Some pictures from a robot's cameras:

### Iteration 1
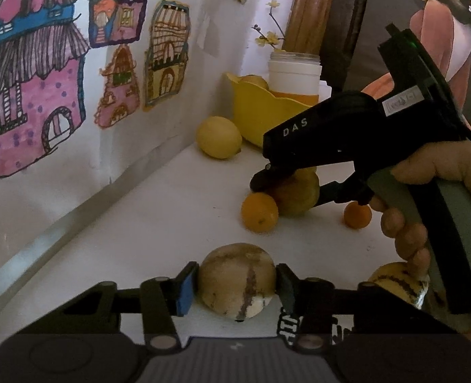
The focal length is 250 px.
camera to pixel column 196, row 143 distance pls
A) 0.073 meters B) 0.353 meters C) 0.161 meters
B)
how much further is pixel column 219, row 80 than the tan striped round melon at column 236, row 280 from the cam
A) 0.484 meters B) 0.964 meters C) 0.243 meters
C)
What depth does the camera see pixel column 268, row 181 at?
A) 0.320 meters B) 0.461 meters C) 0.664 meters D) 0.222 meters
D)

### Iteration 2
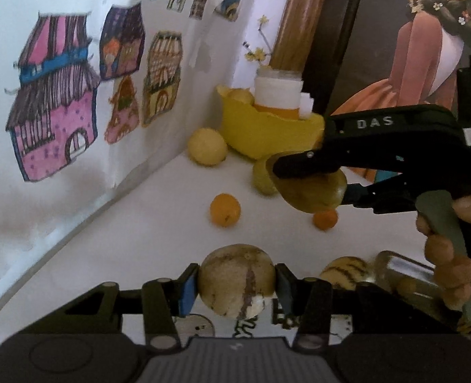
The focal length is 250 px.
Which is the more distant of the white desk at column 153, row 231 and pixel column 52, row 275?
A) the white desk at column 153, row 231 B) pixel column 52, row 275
A)
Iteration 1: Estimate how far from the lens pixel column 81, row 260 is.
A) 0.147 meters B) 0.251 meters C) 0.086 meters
A)
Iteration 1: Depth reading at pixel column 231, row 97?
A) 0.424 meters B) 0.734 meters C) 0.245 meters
A)
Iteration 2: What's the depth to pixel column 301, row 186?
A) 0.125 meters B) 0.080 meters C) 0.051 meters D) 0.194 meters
D)
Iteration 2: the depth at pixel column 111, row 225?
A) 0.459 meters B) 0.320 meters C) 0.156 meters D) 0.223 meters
D)
